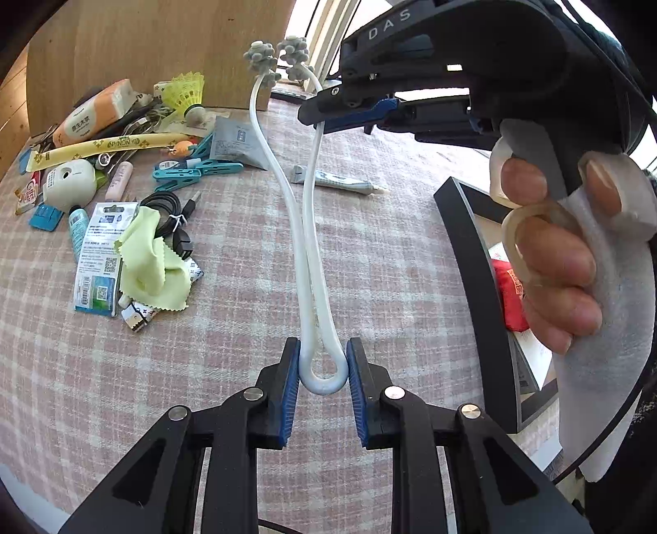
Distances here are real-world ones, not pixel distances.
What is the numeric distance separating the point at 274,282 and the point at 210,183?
13.4 cm

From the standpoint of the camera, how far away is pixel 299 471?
0.157 meters

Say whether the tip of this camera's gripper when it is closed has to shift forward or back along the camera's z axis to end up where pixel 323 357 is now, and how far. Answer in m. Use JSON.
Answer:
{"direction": "forward", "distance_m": 0.073}

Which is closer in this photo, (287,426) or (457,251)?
(287,426)

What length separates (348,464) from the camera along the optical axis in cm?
17.0

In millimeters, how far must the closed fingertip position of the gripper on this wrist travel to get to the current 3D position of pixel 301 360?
24

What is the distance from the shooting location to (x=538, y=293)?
0.068 meters

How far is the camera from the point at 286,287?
0.219m

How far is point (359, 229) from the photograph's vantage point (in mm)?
271

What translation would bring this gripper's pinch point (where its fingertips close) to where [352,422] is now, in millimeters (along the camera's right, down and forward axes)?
(24, 86, 56)

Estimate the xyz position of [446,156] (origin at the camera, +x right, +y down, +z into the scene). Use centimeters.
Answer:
(25.1, -25.3, 43.5)

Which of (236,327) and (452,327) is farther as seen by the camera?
(452,327)

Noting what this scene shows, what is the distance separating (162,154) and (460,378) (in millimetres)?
437

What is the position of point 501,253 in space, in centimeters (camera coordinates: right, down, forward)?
(26.0, -3.7, 30.5)

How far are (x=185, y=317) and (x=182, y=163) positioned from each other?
0.554 ft

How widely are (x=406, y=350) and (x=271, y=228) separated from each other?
0.177 metres

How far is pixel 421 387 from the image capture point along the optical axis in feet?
0.713

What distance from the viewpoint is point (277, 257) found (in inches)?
8.98

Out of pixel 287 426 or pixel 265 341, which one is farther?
pixel 265 341

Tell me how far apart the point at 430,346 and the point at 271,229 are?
200 mm

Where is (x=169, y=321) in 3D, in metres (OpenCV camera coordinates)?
(-0.126, 0.034, 0.176)

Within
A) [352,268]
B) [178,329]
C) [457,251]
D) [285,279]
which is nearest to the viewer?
[178,329]

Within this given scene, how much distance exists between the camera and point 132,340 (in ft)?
0.518

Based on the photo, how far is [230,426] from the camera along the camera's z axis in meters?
0.060

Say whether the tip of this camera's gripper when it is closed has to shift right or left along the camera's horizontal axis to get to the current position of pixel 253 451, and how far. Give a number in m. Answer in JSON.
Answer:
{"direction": "left", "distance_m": 0.020}

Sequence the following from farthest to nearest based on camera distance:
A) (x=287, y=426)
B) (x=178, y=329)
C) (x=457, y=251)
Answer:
(x=457, y=251)
(x=178, y=329)
(x=287, y=426)

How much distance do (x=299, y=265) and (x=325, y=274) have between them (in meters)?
0.115
